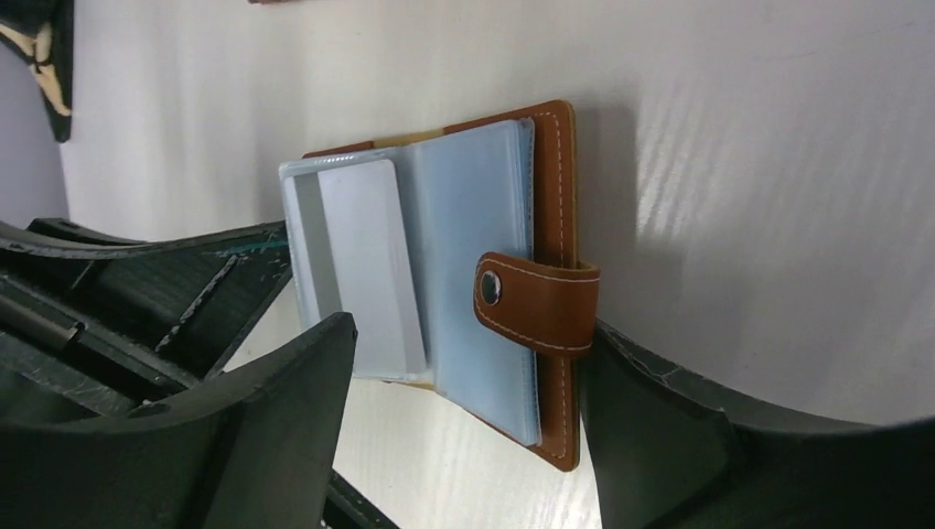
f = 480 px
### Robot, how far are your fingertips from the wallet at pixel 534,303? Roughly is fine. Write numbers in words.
Four centimetres

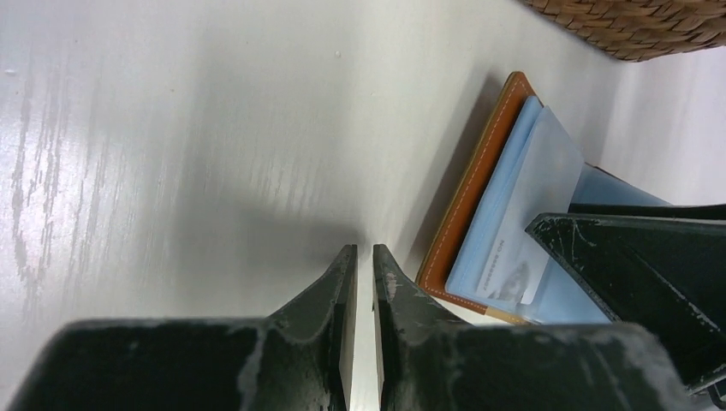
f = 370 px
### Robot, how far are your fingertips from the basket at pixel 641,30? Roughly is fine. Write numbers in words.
Seventeen centimetres

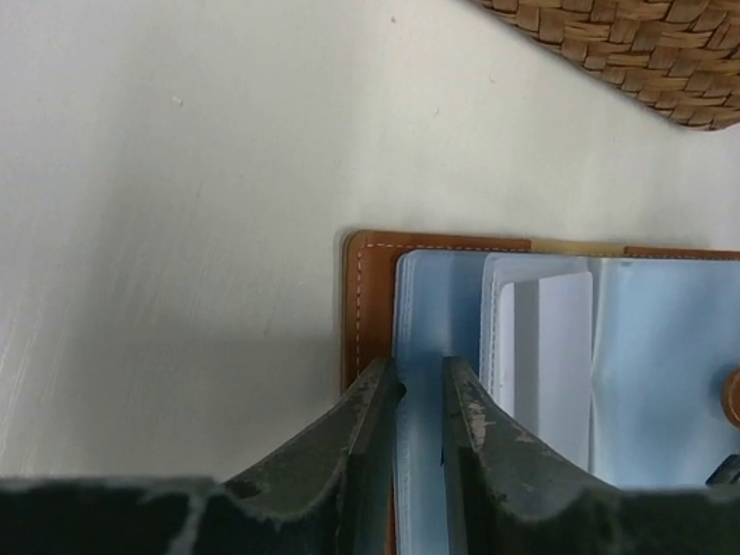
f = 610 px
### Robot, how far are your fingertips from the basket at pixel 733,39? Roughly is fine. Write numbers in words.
Twelve centimetres

